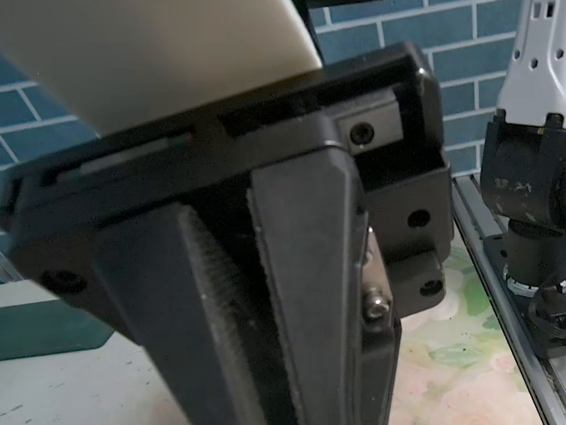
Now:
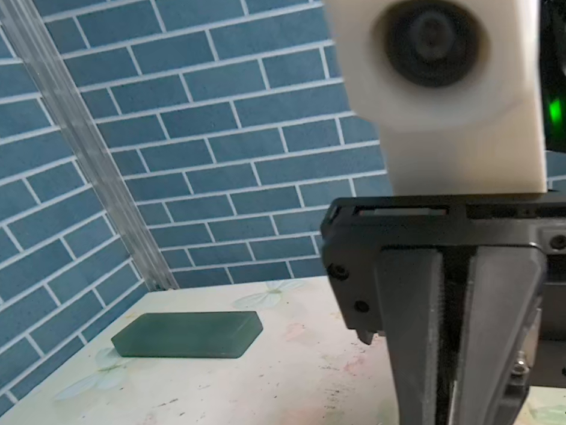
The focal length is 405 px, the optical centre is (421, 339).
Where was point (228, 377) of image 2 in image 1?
[88, 370]
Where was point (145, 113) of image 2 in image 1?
out of view
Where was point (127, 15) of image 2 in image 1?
out of view
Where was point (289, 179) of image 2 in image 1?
hidden
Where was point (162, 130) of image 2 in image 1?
out of view
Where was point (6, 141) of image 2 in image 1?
out of view
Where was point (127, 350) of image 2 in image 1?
out of view
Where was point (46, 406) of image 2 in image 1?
out of view
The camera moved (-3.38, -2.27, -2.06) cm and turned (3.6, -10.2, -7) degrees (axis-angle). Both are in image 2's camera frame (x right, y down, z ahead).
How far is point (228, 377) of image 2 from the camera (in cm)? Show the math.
In image 1: (88, 370)
Lens distortion: small
Corrected for the turn = (88, 370) rotated by (-3.6, 10.2, 7) degrees = (191, 358)
Disparity in x = 191 − 228 = -37 px
Pixels from centre = 191 − 421 = -230 px
Depth = (focal length × move right − pixels from centre × move ahead) / disparity = (405 × (-3.38) − (-230) × (-2.06)) / (-37) = (-1368.9 − 473.8) / (-37) = -1842.7 / (-37) = 49.8 cm
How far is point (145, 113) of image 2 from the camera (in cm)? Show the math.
In image 1: out of view, so can't triangulate
Depth by eye ≈ 61.9 cm
